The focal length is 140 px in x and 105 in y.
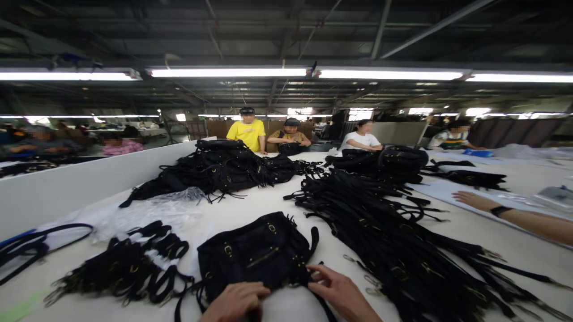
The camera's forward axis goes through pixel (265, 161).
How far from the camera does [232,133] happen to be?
1.85 m

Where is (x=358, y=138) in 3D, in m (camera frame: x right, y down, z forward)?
(1.278, -0.414, 1.981)

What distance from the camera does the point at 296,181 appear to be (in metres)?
1.02

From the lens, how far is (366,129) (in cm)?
199.0

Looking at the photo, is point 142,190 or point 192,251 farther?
point 142,190

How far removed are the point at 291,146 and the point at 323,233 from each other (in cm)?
125.8

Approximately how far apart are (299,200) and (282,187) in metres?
0.21

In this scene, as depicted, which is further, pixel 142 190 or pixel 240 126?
pixel 240 126

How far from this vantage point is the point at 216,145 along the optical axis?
3.318ft

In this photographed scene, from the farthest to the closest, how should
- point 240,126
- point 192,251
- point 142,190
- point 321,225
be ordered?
point 240,126
point 142,190
point 321,225
point 192,251

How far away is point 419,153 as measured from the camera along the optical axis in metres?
0.97

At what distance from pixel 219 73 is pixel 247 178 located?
1.04m

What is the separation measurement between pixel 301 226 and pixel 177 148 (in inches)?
44.19

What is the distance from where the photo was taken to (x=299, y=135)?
6.104ft

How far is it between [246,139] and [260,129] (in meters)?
0.24

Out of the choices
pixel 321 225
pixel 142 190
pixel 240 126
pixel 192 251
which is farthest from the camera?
pixel 240 126

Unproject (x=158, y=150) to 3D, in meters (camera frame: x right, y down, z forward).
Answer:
(-0.771, -0.093, 1.027)

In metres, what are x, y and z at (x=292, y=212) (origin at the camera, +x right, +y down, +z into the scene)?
(0.122, 0.325, 0.668)

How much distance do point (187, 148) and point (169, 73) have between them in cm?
71.3

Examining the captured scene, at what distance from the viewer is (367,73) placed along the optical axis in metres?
1.13

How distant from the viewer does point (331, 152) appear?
1744 mm

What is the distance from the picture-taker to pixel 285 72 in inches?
42.12
